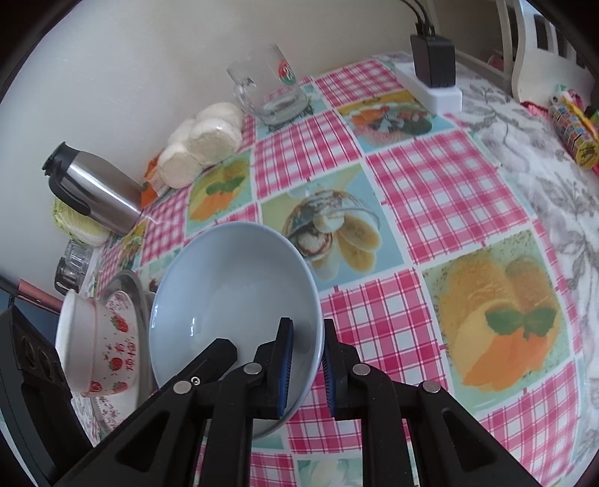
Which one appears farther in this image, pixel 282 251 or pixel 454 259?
pixel 454 259

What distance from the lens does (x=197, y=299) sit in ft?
0.483

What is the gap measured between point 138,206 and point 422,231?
1.723 ft

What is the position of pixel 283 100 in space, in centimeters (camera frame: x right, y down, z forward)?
(-2.9, -23.7, 27.0)

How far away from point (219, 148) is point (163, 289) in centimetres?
24.6

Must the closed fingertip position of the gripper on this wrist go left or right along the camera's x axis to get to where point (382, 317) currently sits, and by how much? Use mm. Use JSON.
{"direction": "right", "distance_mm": 55}

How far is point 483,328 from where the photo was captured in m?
0.119

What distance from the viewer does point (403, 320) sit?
147mm

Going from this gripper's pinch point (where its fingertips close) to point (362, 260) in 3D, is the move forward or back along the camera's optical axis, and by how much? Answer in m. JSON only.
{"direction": "forward", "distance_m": 0.046}

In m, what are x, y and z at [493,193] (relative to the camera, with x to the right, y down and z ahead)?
(0.167, -0.062, 0.144)

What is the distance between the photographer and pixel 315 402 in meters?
0.148

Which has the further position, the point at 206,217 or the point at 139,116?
the point at 139,116

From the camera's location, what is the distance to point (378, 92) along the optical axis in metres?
0.249

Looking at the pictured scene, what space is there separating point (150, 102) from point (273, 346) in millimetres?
569

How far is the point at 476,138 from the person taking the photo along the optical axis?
165 millimetres

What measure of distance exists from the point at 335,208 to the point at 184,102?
45.8 cm

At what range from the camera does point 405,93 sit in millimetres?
230

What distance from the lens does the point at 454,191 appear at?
0.161 metres

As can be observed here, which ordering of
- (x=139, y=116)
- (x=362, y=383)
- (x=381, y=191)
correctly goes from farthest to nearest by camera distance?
(x=139, y=116)
(x=381, y=191)
(x=362, y=383)

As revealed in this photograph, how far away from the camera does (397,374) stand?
13.4 cm

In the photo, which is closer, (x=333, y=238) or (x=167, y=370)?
(x=167, y=370)

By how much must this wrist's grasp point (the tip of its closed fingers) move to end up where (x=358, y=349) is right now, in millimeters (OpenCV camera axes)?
(38, 24, 23)

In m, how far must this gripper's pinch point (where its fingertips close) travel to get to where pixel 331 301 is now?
0.049

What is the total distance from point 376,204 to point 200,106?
468 mm

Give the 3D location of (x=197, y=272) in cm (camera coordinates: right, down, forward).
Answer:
(-7.1, 0.6, 14.4)

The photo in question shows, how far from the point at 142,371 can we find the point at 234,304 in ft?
0.386

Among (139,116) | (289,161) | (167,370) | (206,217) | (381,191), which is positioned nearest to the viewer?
(167,370)
